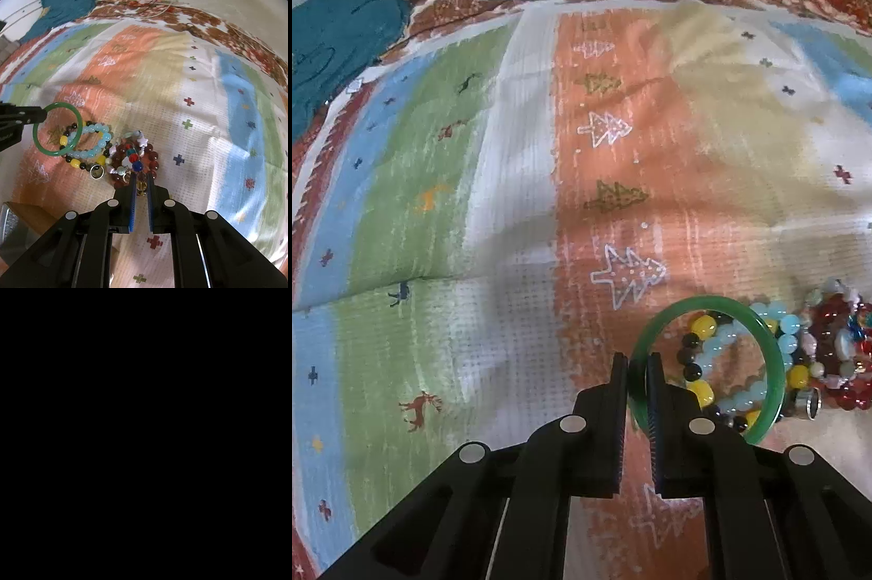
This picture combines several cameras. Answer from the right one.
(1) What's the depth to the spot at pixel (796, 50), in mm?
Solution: 259 millimetres
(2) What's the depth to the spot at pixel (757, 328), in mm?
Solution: 127 millimetres
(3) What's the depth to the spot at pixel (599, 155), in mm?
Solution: 228 millimetres
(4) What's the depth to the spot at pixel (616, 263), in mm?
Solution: 186 millimetres
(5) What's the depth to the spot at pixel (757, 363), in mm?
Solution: 162 millimetres
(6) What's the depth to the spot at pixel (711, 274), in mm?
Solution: 183 millimetres
